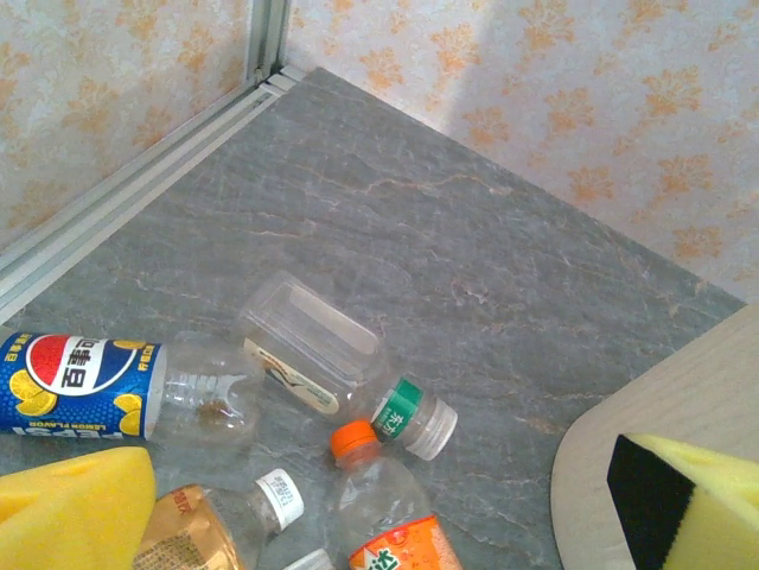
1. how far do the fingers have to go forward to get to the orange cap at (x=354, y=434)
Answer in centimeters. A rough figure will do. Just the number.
16
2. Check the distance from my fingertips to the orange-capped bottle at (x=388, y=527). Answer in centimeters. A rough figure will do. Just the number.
20
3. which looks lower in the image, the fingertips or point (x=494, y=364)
the fingertips
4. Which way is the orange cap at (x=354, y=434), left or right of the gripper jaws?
left
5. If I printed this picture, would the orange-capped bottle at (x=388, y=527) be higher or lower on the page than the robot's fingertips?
lower
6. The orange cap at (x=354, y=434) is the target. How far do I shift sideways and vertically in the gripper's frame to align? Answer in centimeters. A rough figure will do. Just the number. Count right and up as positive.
[-2, -15]
